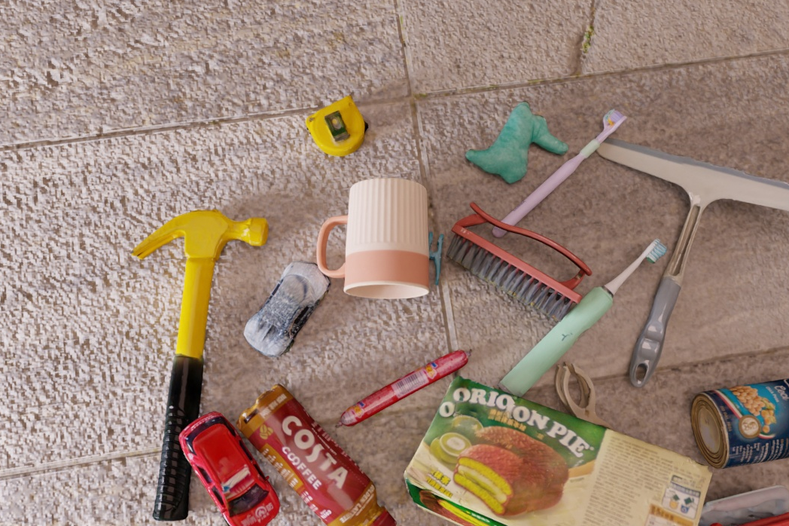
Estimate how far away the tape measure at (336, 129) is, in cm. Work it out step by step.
Edge pixels: (315, 143), (362, 115)
Actual size parallel to the image plane ≈ 5.8 cm
Size in the image = √((362 - 315)² + (143 - 115)²) = 55 px
Focal length ≈ 690 px
Depth = focal length × actual size / size in the image = 690 × 5.8 / 55 = 72.8 cm
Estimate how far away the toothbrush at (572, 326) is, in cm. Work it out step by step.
Edge pixels: (507, 392), (659, 240)
Actual size parallel to the image plane ≈ 21.7 cm
Size in the image = √((659 - 507)² + (392 - 240)²) = 215 px
Depth = focal length × actual size / size in the image = 690 × 21.7 / 215 = 69.6 cm
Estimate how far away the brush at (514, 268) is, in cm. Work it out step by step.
Edge pixels: (452, 225), (581, 296)
Actual size parallel to the image plane ≈ 14.9 cm
Size in the image = √((581 - 452)² + (296 - 225)²) = 147 px
Depth = focal length × actual size / size in the image = 690 × 14.9 / 147 = 69.9 cm
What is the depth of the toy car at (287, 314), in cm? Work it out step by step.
Edge pixels: (317, 266), (257, 350)
Actual size parallel to the image plane ≈ 10.4 cm
Size in the image = √((317 - 257)² + (350 - 266)²) = 103 px
Depth = focal length × actual size / size in the image = 690 × 10.4 / 103 = 69.7 cm
